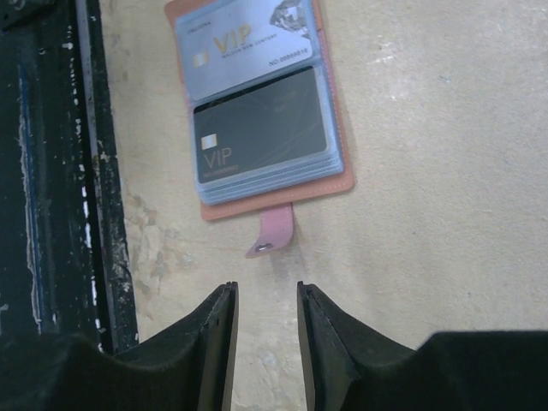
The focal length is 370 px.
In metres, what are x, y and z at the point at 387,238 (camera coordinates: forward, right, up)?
(0.211, 0.064, -0.019)

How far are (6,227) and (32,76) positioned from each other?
0.138 m

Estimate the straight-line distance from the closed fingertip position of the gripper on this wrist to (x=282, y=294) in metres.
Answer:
0.090

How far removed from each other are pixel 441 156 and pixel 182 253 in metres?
0.179

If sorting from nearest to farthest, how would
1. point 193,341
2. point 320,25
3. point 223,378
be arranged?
point 193,341 < point 223,378 < point 320,25

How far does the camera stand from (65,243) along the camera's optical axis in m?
0.305

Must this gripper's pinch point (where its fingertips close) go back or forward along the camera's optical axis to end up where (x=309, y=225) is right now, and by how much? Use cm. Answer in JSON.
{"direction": "forward", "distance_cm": 8.1}

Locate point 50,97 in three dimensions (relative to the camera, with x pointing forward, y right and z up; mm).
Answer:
(324, -197, 95)

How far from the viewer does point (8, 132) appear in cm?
33.8

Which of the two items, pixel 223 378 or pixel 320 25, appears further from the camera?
pixel 320 25

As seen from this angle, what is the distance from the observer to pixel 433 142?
205mm

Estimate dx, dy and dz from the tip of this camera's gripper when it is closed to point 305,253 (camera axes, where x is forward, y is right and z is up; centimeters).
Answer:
(8.2, 2.1, -0.1)

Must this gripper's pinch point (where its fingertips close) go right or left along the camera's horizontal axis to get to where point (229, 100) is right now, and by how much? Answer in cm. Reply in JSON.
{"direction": "left", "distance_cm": 2.6}

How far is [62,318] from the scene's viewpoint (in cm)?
30.0

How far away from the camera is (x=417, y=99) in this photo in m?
0.210

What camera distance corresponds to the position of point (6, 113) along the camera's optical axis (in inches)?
13.42

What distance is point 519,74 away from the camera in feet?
0.626

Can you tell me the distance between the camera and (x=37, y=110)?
0.328 m

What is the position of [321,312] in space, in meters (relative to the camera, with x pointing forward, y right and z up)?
(0.104, 0.013, -0.030)

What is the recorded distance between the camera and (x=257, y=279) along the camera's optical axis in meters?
0.240

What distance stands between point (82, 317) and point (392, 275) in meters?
0.240

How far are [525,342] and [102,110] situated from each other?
0.330 m

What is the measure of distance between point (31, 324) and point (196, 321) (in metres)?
0.291

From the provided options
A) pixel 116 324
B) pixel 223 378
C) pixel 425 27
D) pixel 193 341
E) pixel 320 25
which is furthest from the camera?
pixel 116 324

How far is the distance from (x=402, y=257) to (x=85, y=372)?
0.194 m

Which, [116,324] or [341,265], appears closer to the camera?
[341,265]
